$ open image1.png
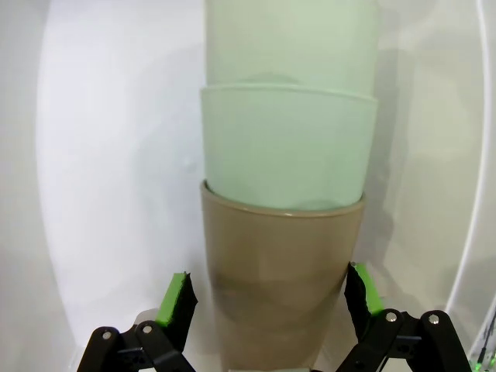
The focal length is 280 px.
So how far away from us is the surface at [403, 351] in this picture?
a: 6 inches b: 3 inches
b

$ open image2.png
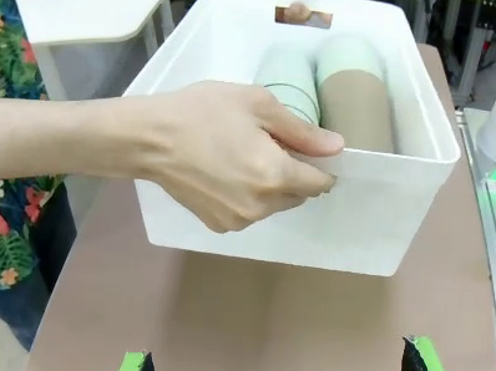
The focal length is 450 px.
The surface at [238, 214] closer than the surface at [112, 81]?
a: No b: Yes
b

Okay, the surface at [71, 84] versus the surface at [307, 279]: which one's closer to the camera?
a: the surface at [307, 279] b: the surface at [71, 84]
a

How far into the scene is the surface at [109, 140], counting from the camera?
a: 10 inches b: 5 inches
a

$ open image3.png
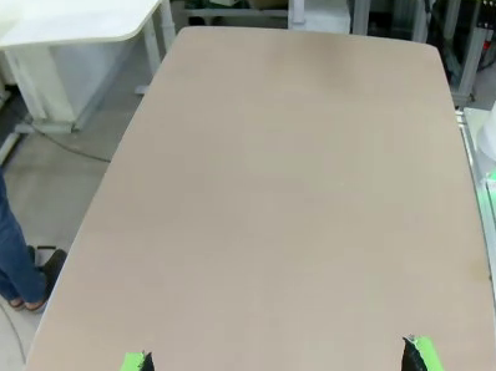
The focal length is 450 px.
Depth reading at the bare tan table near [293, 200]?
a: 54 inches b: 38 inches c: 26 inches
c

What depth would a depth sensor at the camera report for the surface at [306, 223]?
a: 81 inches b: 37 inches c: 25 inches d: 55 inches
c

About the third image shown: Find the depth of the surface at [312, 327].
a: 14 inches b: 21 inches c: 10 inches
b

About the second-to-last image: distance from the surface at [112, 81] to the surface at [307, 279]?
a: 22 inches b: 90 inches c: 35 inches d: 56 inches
b

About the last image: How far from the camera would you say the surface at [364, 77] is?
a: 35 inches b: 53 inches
a

